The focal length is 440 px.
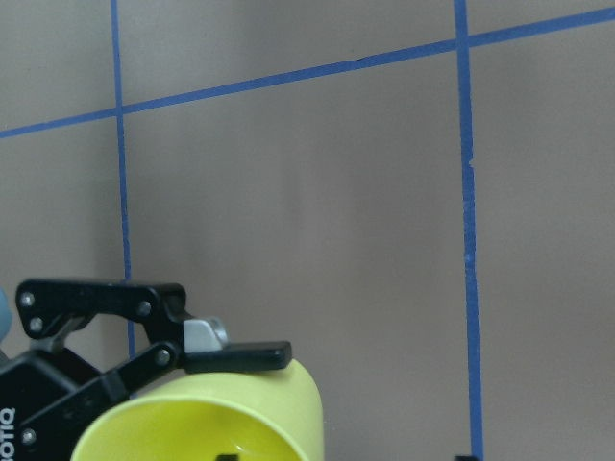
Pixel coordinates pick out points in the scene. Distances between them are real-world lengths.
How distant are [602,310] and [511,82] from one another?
0.646 feet

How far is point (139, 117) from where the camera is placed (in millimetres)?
533

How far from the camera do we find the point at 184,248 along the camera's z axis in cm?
51.2

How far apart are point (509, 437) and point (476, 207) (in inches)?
7.77

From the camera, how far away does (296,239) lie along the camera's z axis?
45.3cm

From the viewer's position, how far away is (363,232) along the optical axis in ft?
1.389

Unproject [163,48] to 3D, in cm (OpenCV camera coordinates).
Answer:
(-16.7, -21.0, 51.4)

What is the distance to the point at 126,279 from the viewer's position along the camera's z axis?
1.805ft

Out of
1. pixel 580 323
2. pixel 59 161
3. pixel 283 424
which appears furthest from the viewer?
pixel 59 161

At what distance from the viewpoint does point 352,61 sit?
0.422 meters

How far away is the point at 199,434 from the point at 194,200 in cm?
35.9

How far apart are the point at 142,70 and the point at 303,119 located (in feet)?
0.734

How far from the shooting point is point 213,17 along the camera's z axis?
485 mm

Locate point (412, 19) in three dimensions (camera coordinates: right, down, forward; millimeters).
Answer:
(94, -188, 398)

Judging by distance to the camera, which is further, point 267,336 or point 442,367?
point 267,336

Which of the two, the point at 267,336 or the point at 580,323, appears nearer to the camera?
the point at 580,323

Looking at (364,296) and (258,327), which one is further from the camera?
(258,327)

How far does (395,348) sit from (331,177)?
0.174 metres

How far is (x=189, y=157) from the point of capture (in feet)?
1.656

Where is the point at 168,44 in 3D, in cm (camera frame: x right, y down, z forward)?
(-16.1, -21.3, 51.2)

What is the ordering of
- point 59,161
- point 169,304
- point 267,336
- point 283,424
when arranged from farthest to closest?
point 59,161, point 267,336, point 169,304, point 283,424

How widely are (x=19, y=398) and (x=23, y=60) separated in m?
0.597

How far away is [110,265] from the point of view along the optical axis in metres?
0.561
